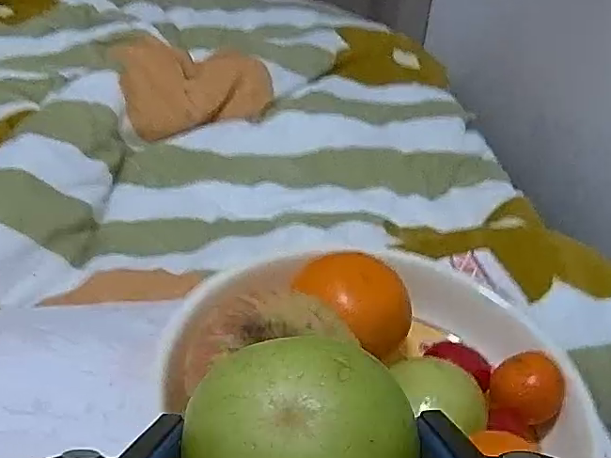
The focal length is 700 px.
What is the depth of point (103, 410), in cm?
29.4
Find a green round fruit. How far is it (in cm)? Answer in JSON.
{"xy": [301, 435], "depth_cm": 12.3}
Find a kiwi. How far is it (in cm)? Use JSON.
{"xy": [243, 321], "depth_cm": 25.7}
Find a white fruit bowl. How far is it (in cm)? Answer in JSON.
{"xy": [468, 312], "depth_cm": 35.6}
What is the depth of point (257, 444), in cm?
12.3
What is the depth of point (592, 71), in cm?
90.5
